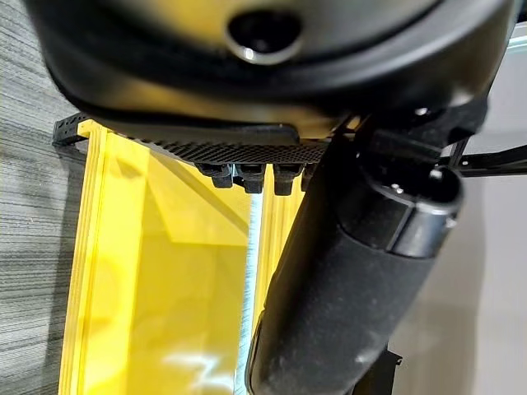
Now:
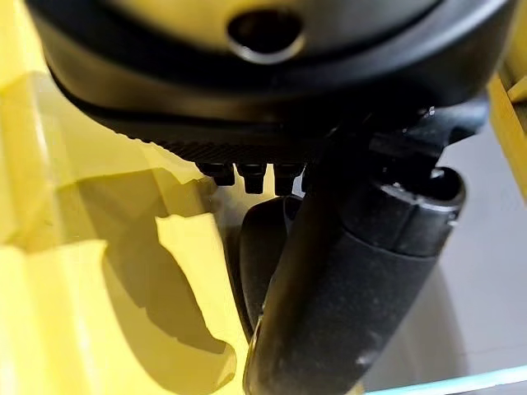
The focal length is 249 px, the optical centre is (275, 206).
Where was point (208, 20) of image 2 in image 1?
on the gripper
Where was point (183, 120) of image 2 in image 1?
on the gripper
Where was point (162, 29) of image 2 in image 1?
on the gripper
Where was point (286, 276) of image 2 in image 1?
on the gripper
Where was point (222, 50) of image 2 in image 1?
on the gripper
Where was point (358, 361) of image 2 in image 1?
on the gripper
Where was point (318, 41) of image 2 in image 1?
on the gripper
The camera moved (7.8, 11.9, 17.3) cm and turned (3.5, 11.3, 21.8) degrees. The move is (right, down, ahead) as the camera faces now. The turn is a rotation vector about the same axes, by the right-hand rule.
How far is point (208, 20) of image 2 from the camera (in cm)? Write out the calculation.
Match in image 1: it moves with the camera, so can't triangulate
Estimated depth ≈ 4.3 cm
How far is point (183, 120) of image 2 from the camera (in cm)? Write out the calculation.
Match in image 1: it moves with the camera, so can't triangulate
Estimated depth ≈ 5.9 cm
